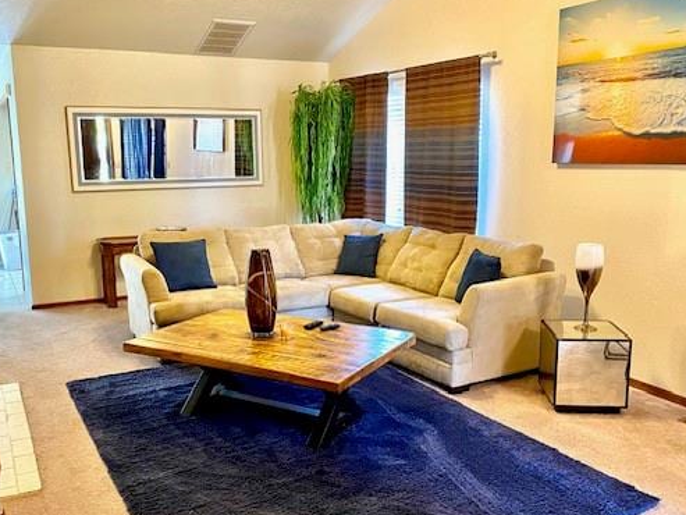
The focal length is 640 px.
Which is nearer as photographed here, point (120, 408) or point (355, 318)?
point (120, 408)

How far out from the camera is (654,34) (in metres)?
3.75

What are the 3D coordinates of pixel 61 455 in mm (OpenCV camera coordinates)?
(-1342, 947, 2979)

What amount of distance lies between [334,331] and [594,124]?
7.00 ft

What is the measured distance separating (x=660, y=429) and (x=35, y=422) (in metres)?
3.30

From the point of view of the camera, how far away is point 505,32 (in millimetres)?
4791

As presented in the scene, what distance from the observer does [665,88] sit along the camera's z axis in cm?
371

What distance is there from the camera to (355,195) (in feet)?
21.5

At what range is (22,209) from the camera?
19.4 feet

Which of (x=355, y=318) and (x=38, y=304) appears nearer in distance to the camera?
(x=355, y=318)

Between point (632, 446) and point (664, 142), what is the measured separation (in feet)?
5.62

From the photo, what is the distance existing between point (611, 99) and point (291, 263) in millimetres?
2600

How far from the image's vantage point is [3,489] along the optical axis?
2638mm

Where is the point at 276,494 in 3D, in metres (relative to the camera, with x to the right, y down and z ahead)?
(-0.28, 0.99, 2.63)

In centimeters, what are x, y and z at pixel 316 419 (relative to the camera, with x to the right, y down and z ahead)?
(-13, 82, 324)

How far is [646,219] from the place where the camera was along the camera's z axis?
154 inches

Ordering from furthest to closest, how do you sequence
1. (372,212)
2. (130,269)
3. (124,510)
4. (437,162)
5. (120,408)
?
(372,212)
(437,162)
(130,269)
(120,408)
(124,510)

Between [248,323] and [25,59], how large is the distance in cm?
370

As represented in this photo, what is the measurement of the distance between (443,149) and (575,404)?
97.6 inches

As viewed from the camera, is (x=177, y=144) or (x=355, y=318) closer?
(x=355, y=318)

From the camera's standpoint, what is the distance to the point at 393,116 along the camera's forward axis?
19.8 feet

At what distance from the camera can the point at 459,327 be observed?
376 cm

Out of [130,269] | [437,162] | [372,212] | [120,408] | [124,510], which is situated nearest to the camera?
[124,510]
